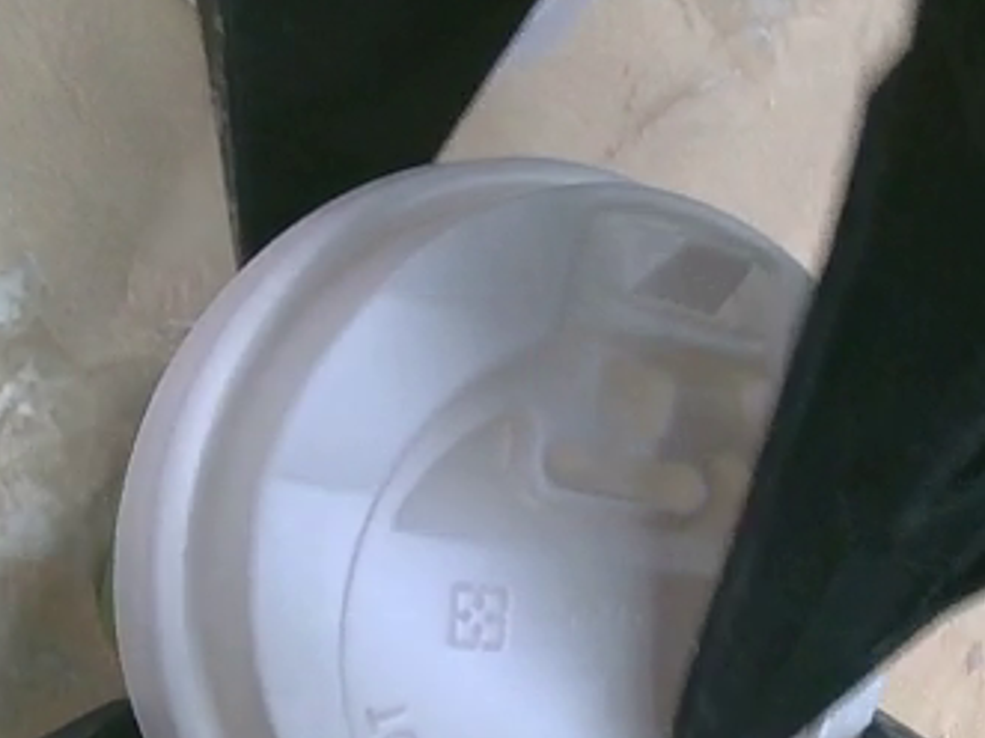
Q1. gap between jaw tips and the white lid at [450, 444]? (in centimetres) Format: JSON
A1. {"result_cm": 5.8}

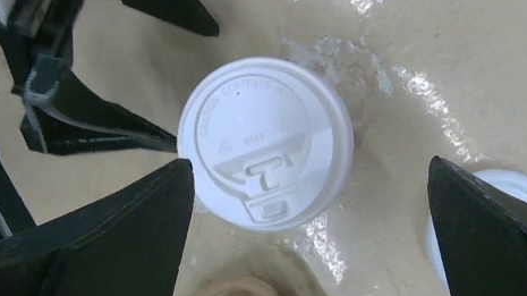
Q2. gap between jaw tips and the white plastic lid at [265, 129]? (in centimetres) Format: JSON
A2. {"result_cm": 7.2}

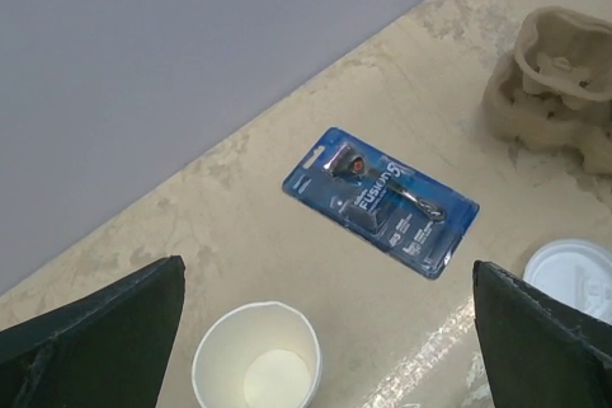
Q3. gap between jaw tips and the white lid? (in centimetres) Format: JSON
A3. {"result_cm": 40.5}

